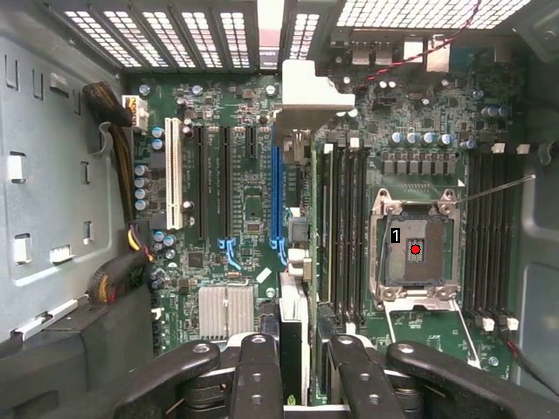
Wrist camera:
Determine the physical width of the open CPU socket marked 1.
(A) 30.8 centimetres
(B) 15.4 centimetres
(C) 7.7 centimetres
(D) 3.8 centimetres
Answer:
(C) 7.7 centimetres
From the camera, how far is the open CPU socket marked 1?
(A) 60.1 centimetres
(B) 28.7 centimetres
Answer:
(B) 28.7 centimetres
